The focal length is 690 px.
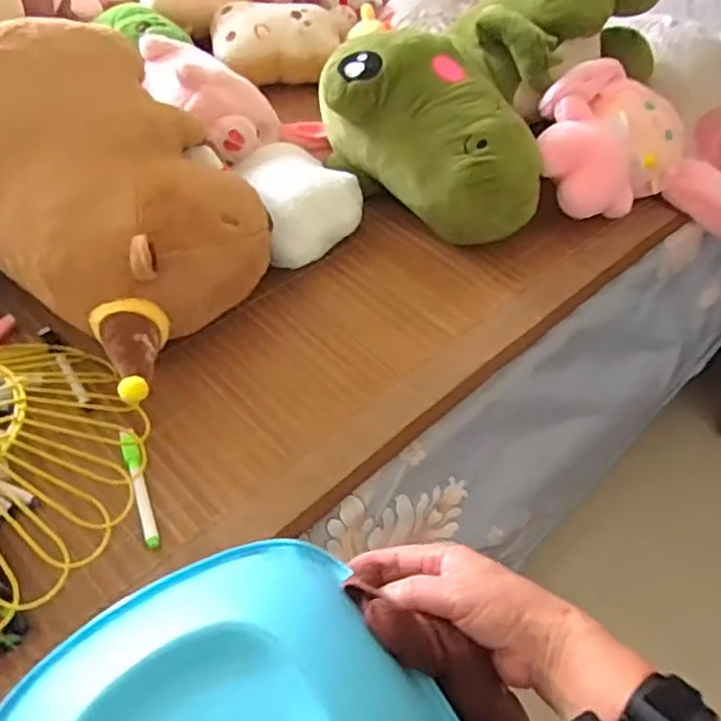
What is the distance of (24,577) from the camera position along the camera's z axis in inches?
20.50

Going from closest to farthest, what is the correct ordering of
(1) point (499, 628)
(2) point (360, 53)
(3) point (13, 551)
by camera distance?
(1) point (499, 628) → (3) point (13, 551) → (2) point (360, 53)

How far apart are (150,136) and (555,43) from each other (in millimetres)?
462

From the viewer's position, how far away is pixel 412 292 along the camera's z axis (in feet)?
2.417

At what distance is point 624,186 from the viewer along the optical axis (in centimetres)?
78.6

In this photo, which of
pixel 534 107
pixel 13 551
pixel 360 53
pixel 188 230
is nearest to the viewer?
pixel 13 551

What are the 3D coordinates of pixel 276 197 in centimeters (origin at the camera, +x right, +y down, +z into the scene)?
(-8.8, -17.3, 73.3)

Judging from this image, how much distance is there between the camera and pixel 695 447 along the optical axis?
49.38 inches

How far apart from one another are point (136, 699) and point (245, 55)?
33.63 inches

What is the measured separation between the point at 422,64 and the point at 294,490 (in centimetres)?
47.4

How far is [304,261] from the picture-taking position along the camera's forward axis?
73.4 cm

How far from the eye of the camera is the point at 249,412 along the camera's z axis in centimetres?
63.0

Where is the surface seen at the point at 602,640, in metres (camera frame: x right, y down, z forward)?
(0.139, 0.160, 0.396)

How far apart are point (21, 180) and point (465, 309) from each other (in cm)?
42.6

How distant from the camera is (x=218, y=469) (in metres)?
0.593

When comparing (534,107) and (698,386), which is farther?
(698,386)

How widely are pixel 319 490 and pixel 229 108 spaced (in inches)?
18.22

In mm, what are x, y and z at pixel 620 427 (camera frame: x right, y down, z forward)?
(321, 82, 845)

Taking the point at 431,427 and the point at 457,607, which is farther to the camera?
the point at 431,427

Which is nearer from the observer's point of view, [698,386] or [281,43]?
[281,43]

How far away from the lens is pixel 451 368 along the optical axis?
26.11 inches

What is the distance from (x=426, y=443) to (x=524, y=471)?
0.512 ft

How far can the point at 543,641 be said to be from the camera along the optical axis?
40.8 centimetres
